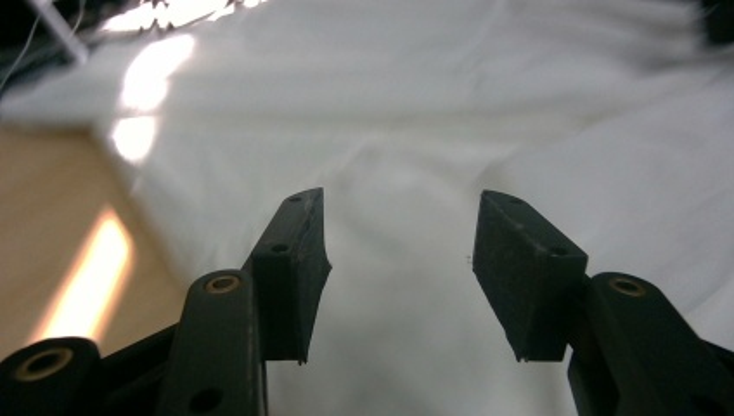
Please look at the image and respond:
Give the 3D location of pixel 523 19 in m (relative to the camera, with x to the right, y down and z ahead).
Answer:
(0.168, -0.202, 0.400)

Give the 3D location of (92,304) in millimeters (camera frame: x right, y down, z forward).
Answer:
(-176, 61, 239)

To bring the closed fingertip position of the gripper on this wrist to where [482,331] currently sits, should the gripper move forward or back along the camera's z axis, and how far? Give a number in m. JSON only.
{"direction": "forward", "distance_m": 0.097}

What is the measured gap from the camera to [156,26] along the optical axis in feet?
1.520

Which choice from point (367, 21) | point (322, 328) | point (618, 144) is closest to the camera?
point (322, 328)

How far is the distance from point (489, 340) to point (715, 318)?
121 mm

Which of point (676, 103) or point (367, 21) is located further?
point (367, 21)

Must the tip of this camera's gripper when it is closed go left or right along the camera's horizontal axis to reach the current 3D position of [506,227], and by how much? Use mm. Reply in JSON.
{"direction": "right", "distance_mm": 23}

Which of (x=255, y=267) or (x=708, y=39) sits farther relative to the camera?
(x=708, y=39)

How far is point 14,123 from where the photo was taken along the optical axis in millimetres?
364

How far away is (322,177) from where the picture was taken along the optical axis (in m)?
0.287

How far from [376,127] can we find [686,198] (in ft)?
0.736

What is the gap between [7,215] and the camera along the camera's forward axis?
11.46 inches

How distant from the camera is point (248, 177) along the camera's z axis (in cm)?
29.4

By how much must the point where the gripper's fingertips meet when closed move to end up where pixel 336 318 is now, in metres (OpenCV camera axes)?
(-0.028, 0.062, 0.109)

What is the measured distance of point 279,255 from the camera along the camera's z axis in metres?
0.075

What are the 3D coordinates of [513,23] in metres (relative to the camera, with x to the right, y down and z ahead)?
(0.155, -0.196, 0.397)

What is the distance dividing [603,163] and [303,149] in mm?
228

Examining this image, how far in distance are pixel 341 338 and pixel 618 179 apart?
0.724 ft

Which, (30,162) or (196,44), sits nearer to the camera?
(30,162)

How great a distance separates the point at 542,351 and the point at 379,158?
229mm

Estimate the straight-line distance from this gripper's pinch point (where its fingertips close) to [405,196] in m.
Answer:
0.160

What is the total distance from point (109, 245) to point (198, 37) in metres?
0.284

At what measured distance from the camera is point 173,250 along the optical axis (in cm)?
25.9

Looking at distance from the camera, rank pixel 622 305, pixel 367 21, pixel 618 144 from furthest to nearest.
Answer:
pixel 367 21 > pixel 618 144 > pixel 622 305

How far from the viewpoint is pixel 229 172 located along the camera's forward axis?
29.9 cm

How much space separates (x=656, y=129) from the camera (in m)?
0.290
